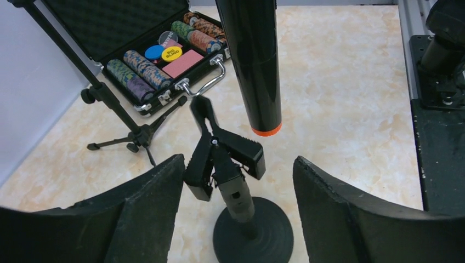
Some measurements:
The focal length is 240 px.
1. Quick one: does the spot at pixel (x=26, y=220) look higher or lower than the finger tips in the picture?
lower
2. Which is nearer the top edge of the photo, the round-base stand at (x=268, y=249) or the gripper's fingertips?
the gripper's fingertips
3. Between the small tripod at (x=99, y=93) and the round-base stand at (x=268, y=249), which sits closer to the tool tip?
round-base stand
